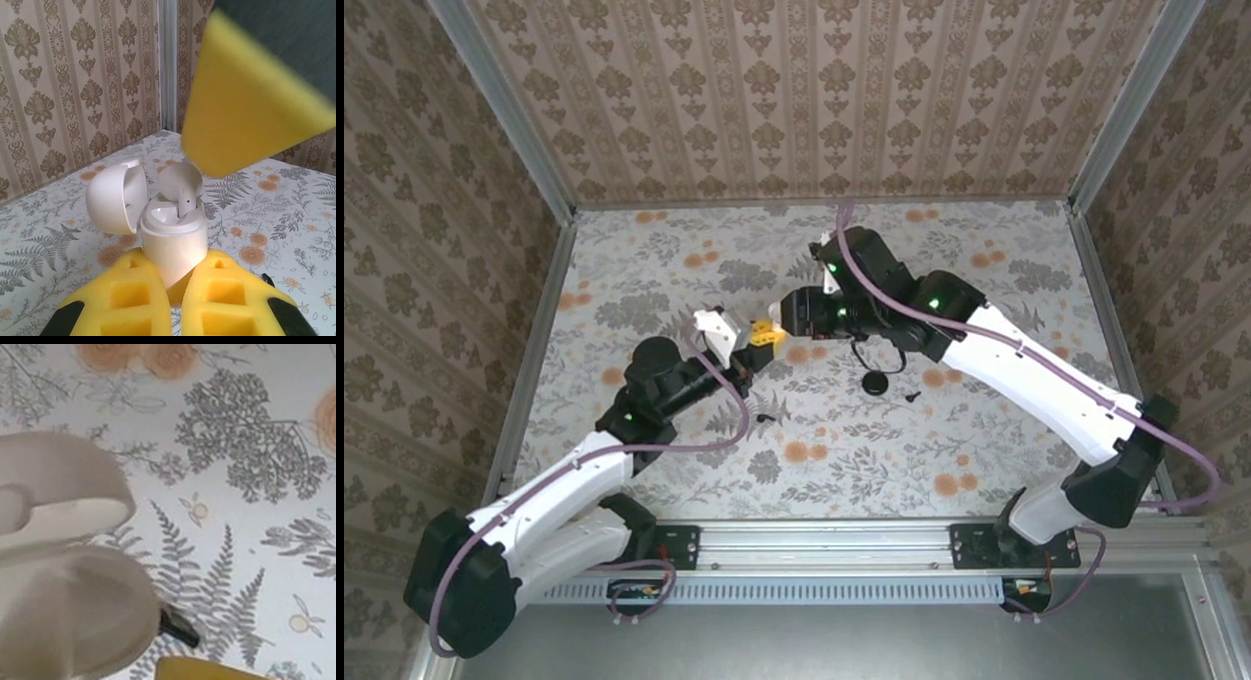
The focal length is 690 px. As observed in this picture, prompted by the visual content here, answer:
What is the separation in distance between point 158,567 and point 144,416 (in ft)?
0.280

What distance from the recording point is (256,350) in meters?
0.379

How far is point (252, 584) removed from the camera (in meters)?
0.371

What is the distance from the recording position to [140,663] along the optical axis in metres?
0.387

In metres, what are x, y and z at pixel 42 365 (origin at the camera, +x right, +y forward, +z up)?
(-0.078, 0.422, 0.092)

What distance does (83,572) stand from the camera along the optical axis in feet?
0.362

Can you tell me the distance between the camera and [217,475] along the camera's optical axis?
38.1 centimetres

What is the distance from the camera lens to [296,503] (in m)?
0.368

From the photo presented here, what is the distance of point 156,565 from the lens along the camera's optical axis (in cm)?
38.9

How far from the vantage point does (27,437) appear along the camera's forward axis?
4.06 inches

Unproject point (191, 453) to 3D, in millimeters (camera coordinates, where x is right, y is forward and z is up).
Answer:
(12, 387, 33)

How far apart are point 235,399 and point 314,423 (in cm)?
4.3

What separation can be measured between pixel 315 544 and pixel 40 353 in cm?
19.8

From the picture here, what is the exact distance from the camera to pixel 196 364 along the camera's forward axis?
389 millimetres

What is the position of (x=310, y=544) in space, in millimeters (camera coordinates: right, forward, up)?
(68, 364, -15)
